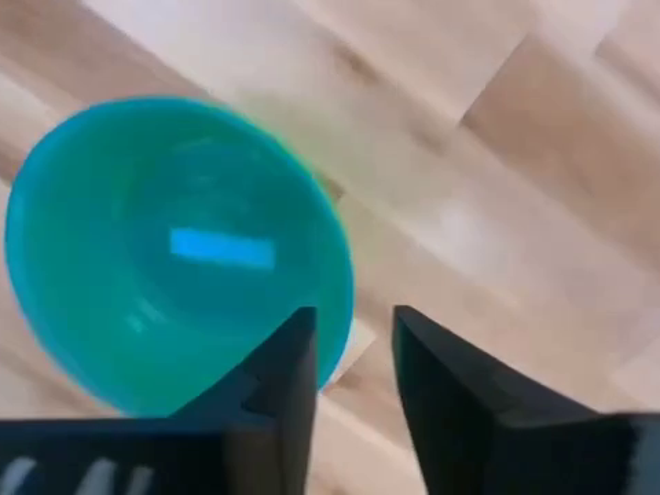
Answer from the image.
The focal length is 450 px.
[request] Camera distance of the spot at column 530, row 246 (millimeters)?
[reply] 178 millimeters.
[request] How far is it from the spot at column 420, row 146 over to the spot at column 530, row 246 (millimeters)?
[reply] 59 millimeters.
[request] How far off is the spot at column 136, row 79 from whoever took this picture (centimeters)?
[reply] 17.4 centimeters.
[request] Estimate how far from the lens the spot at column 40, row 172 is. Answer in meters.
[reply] 0.136 meters.
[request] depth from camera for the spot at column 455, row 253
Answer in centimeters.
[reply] 18.2 centimeters.
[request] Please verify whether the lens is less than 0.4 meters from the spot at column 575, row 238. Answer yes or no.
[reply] Yes.
